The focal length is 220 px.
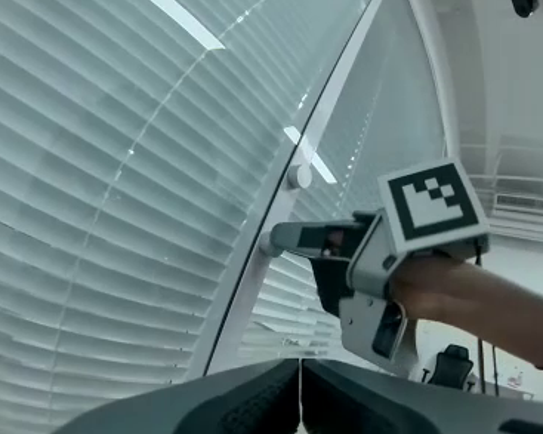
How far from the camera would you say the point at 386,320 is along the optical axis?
0.459ft

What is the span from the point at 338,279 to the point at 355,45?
1.661 feet

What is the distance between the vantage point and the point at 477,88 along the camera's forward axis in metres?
1.830

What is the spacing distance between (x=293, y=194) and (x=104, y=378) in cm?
31.1

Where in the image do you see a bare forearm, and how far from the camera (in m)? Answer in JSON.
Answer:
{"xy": [487, 307], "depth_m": 0.100}

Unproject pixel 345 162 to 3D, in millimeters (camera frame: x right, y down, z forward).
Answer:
(147, -113, 433)

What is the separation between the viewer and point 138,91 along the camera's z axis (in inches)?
7.30

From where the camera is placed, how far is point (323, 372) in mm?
76

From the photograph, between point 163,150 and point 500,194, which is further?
point 500,194

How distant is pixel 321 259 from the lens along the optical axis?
0.629 feet

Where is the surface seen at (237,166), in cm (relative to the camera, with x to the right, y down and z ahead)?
(-4.1, -6.0, 26.6)

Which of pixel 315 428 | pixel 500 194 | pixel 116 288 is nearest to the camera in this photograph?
pixel 315 428

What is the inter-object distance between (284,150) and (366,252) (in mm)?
209

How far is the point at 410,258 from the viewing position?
140mm

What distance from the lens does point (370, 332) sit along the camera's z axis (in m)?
0.141

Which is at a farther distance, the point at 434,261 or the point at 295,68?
the point at 295,68

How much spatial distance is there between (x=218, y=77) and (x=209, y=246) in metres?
0.192

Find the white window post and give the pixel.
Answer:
[250,289]

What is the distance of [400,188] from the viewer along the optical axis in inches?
5.62
